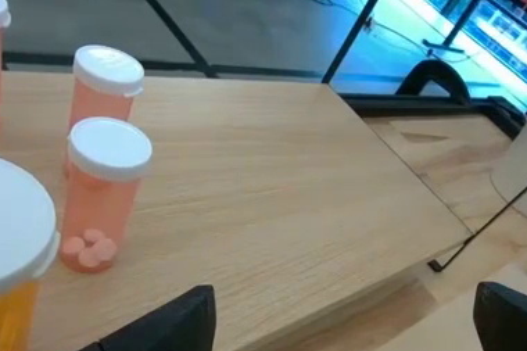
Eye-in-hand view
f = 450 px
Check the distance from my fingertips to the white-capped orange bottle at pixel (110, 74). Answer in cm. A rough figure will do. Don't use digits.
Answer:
Thirteen centimetres
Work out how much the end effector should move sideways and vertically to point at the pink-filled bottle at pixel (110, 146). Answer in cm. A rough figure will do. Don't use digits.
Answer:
Left: seven centimetres, up: three centimetres
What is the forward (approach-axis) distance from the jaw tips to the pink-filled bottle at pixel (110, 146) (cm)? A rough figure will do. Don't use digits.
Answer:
Five centimetres
